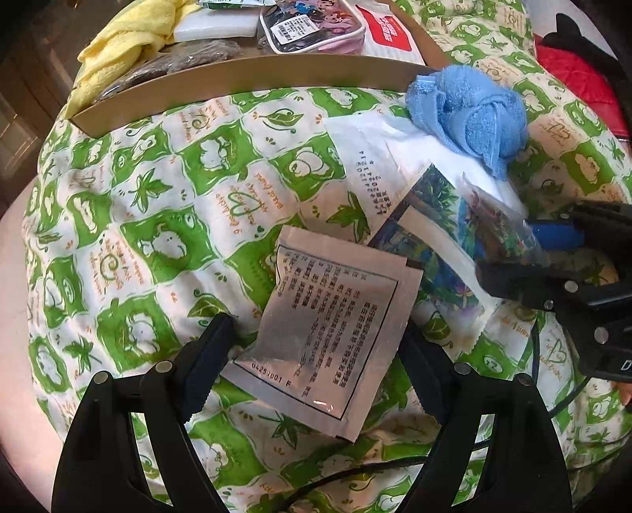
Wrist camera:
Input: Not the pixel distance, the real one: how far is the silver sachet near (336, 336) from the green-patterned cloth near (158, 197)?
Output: 3.9 inches
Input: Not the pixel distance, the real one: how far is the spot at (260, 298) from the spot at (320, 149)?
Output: 2.9 inches
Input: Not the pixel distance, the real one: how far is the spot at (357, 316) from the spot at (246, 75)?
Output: 4.7 inches
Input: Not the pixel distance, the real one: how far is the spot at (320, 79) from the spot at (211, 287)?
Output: 4.6 inches
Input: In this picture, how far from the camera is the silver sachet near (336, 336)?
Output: 3.2 inches
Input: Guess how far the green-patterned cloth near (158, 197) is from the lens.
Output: 3.8 inches
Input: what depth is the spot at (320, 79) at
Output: 4.1 inches
